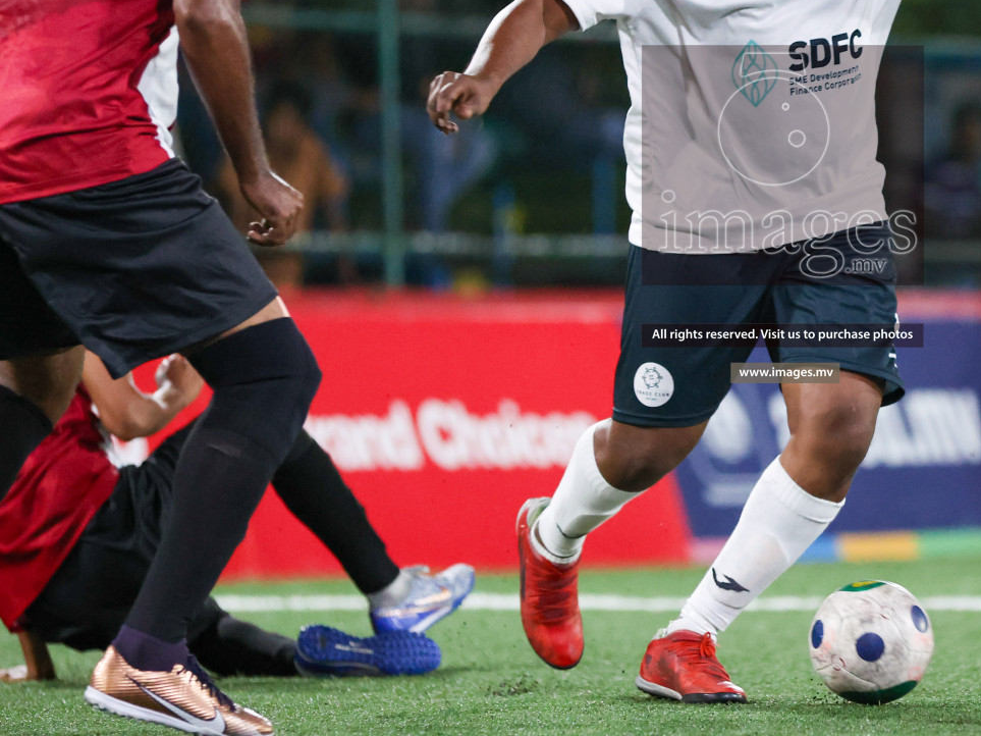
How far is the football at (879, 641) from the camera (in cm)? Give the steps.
Opposite edges: (809, 641), (933, 641)
Real size ≈ 29.5 cm
Apparent size = 933 - 809 = 124 px
Focal length ≈ 3560 px
Distance from the camera = focal length * real size / apparent size = 3560 * 29.5 / 124 = 846.9 cm
